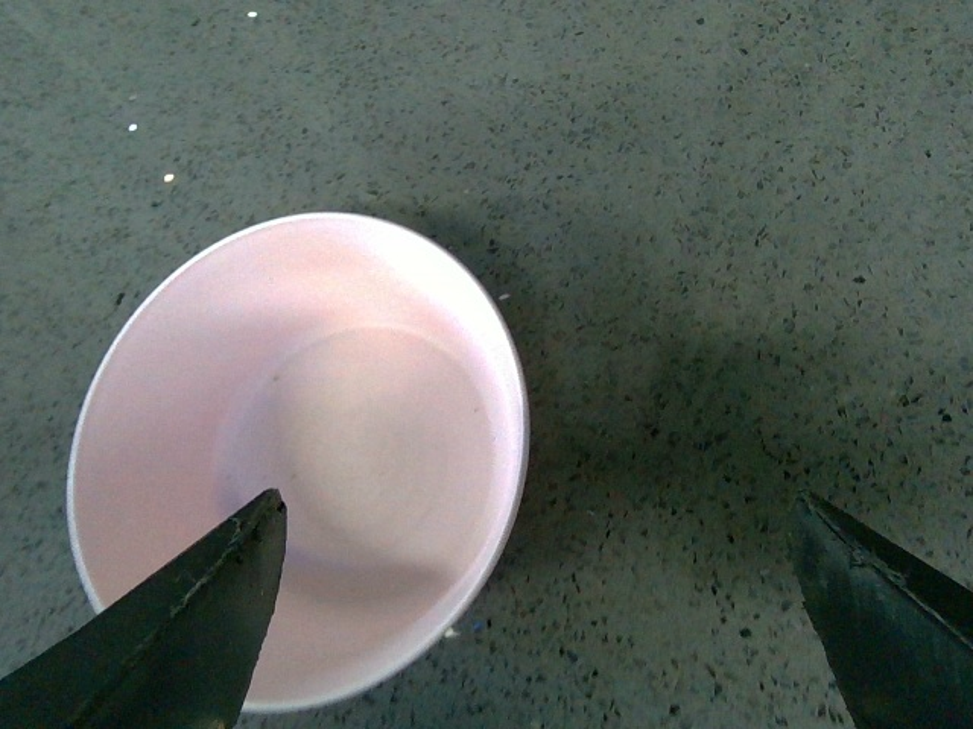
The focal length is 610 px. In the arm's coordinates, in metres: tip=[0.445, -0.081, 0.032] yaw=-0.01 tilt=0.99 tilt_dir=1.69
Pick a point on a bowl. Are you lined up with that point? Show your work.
Bowl: pixel (326, 360)
Going straight down, the gripper lands at: (564, 568)
Gap right in the picture ≈ -0.075 m
Gap up in the picture ≈ 0.065 m
Picture right, in the arm's axes = (cos(yaw), sin(yaw)) = (cos(-0.01), sin(-0.01)) = (1.000, -0.010)
Picture up, in the arm's axes = (-sin(yaw), cos(yaw)) = (0.010, 1.000)
Move = gap right × picture right + gap up × picture up = -0.075 × (1.000, -0.010) + 0.065 × (0.010, 1.000) = (-0.074, 0.066) m
Goal = tip + move = (0.445, -0.081) + (-0.074, 0.066) = (0.371, -0.015) m
Distance to move = √((-0.074)² + 0.066²) = 0.099 m
Lined up (within 0.02 m)? 0.099 ≥ 0.02, so no
